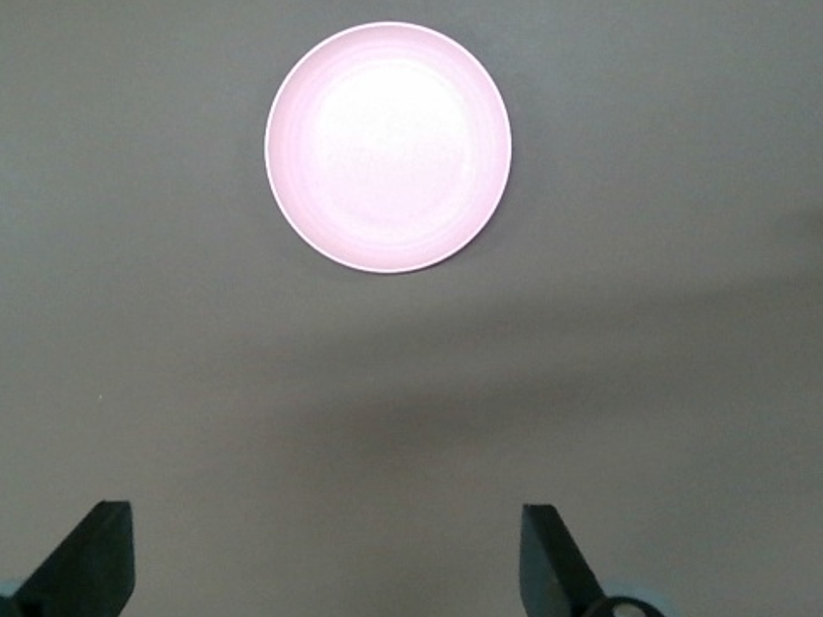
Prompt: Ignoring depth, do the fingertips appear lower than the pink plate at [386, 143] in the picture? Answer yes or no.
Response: yes

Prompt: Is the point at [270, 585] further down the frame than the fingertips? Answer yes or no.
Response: yes

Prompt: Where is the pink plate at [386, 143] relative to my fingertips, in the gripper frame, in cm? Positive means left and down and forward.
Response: -2.3, -13.3, 38.7

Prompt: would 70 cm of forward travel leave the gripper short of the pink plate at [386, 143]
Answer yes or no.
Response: no

